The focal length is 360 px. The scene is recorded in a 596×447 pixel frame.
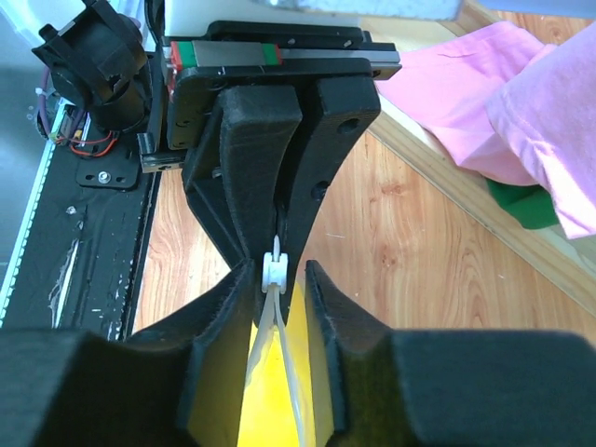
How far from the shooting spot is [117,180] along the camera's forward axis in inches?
16.63

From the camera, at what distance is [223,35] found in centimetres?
9.8

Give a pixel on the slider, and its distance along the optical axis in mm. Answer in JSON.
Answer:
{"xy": [275, 270], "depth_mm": 146}

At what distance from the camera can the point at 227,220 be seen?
0.165 metres

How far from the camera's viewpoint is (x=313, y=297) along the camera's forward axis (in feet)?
0.336

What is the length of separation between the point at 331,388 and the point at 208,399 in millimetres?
28

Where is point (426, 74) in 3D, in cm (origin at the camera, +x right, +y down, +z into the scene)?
(18.2, -20.3, 50.0)

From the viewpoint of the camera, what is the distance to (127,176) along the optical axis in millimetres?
423

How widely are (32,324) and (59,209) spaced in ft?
0.414

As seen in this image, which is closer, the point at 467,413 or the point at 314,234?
the point at 467,413

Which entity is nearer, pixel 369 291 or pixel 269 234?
pixel 269 234

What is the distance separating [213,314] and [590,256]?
0.517m

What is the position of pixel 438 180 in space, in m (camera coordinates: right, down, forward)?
(0.175, -0.050, 0.442)

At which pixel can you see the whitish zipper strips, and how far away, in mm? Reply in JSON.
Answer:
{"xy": [270, 326], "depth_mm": 157}

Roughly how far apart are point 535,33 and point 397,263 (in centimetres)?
44.8

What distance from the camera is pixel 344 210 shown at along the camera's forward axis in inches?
17.14

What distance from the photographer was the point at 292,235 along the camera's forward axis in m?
0.148

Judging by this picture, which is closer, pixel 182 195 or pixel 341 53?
pixel 341 53

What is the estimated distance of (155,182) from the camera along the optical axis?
16.97 inches
